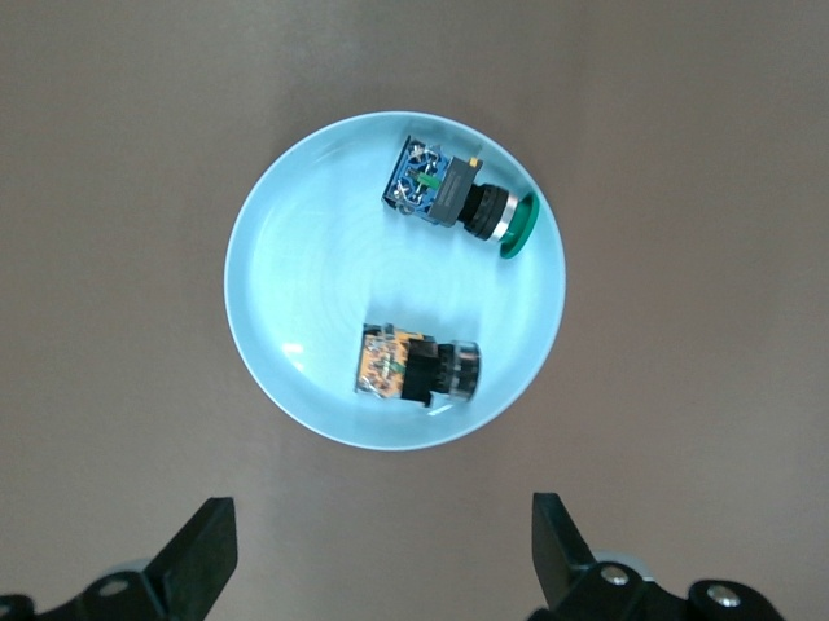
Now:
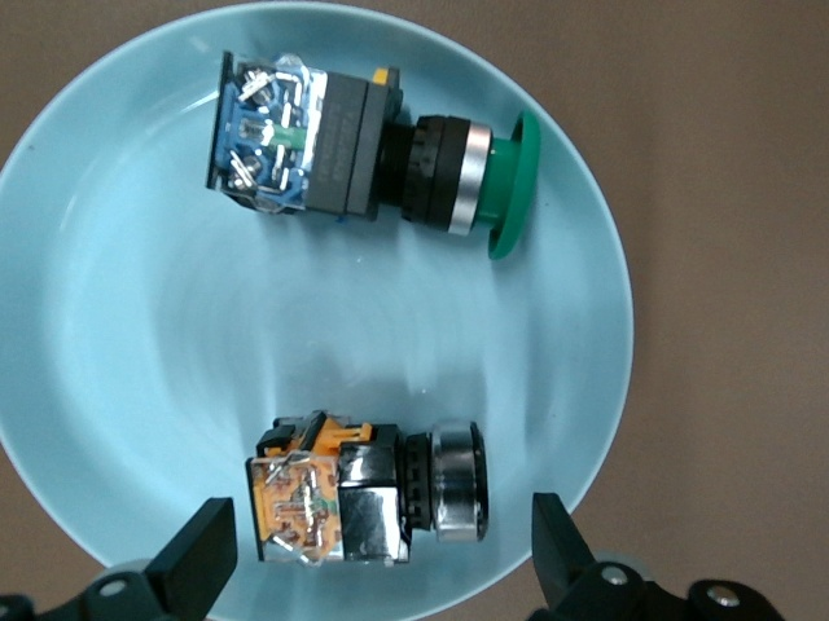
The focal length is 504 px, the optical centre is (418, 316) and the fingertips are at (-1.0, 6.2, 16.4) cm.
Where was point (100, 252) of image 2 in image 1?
[289, 215]
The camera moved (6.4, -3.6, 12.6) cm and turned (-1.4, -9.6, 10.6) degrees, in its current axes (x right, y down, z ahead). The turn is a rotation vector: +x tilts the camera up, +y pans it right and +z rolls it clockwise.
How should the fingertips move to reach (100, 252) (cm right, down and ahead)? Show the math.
Match in image 1: (289, 215)
Lens distortion: small
Corrected for the turn = (289, 215) rotated by (1.4, 9.6, -10.6) degrees = (358, 223)
Parallax in x = 358 - 100 = 258 px
Pixels from centre = 358 - 418 = -60 px
Depth = (focal length × move right - pixels from centre × move ahead) / parallax = (504 × 6.4 - (-60) × 12.6) / 258 = (3225.6 - (-756)) / 258 = 3981.6 / 258 = 15.4 cm
Right of the camera = (x - centre x) × depth / focal length = (100 - 418) × 15.4 / 504 = -9.7 cm
Down from the camera = (y - centre y) × depth / focal length = (252 - 316) × 15.4 / 504 = -2.0 cm
From the fingertips = (right, down, depth) - fingertips = (-9.7, -2.0, 15.4) - (-1.0, 6.2, 16.4) = (-8.7, -8.2, -1.0) cm
Between the fingers? no
